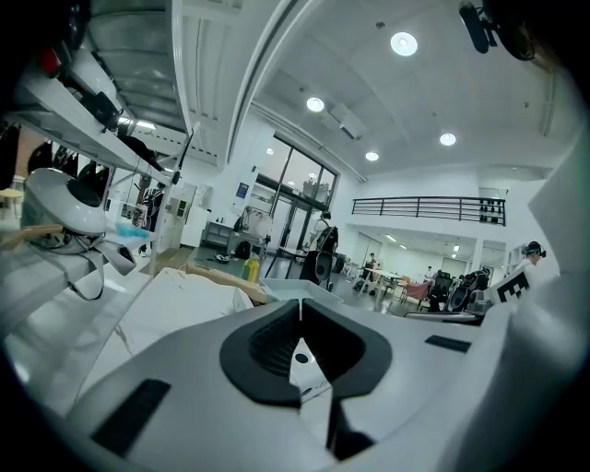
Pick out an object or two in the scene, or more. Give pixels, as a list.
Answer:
- pan [297,289]

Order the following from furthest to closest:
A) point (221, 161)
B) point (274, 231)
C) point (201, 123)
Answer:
point (274, 231), point (221, 161), point (201, 123)

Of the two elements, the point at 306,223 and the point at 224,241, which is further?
the point at 306,223

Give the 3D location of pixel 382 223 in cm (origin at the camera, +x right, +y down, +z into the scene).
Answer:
(349.7, -41.6, 520.6)

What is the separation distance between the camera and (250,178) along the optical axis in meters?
3.960

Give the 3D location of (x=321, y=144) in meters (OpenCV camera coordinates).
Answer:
(0.922, -3.409, 4.734)

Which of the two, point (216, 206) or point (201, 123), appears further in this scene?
point (216, 206)

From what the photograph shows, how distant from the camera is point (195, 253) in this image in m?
2.715

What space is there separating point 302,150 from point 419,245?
21.983 feet

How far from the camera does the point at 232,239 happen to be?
350.4 centimetres

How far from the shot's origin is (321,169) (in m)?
5.790

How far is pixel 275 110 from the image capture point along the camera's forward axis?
3745mm

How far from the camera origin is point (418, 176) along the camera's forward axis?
14.230 ft

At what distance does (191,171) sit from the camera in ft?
10.116

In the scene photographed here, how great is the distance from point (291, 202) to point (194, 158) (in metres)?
3.507

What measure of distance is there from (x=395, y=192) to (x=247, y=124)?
6.155m

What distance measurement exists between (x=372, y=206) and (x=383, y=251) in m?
2.779

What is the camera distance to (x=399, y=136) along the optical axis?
3.737 meters
